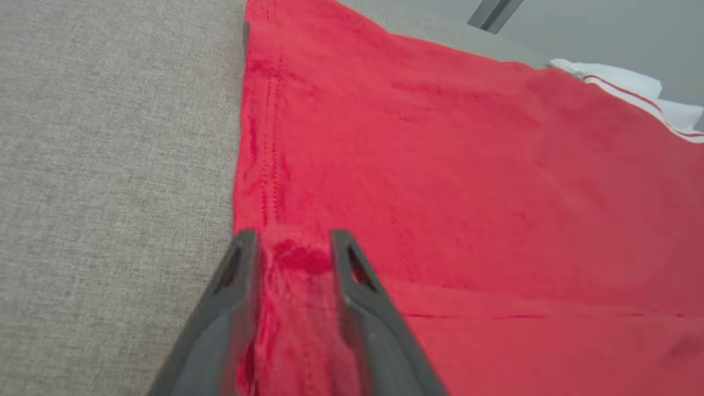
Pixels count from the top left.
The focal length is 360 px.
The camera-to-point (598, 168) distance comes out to 24.8cm.
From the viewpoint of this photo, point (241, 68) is 18.6cm away.
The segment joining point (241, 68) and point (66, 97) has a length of 8.3cm.
